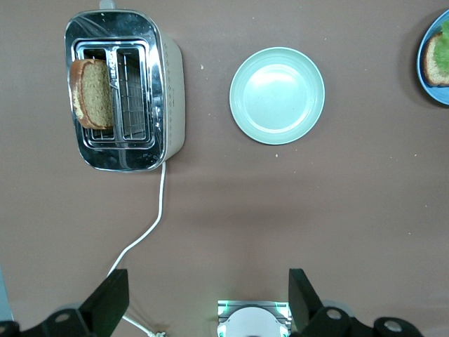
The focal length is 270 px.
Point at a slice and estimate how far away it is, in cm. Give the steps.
Position in the image: (89, 77)
Edges: (86, 59), (94, 128)
Apparent span = √((94 − 86)² + (128 − 59)²) = 69 px
Physical span ≈ 10.0 cm
Distance from the camera = focal length × physical span / apparent span = 270 × 10.0 / 69 = 39.1 cm
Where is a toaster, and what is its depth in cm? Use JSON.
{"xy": [142, 57], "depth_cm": 41.1}
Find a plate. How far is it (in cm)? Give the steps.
Position in the image: (276, 94)
Edges: (277, 47), (277, 144)
Apparent span = 144 − 47 = 97 px
Physical span ≈ 19.9 cm
Distance from the camera = focal length × physical span / apparent span = 270 × 19.9 / 97 = 55.4 cm
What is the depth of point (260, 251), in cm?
67.8
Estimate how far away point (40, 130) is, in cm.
62.8
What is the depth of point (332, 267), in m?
0.68
